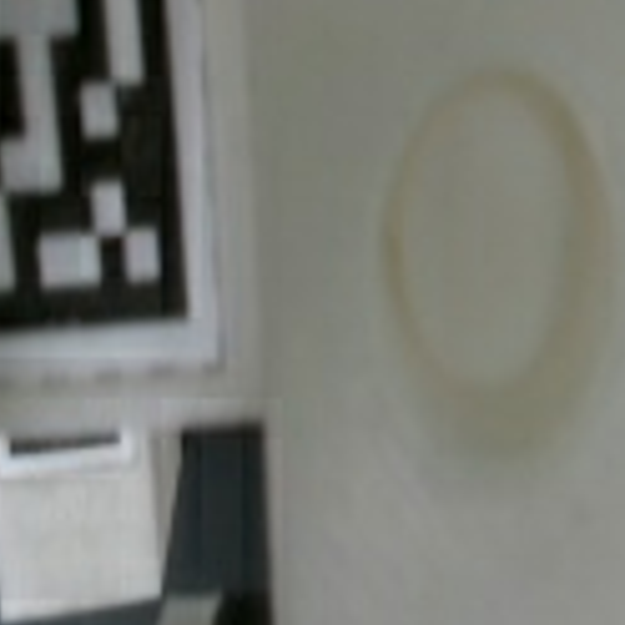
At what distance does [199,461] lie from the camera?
0.200 m

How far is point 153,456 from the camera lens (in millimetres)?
169

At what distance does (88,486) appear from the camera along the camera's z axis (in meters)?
0.165

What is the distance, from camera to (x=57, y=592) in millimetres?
170

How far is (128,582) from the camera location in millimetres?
171

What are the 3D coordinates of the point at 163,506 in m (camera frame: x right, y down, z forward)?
(-0.031, 0.023, 0.178)

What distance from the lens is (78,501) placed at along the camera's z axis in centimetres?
16.5

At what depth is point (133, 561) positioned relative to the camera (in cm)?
17.0

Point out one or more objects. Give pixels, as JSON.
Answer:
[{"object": "marker tag", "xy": [52, 118]}, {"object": "slab", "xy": [486, 279]}]

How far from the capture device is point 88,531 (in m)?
0.167
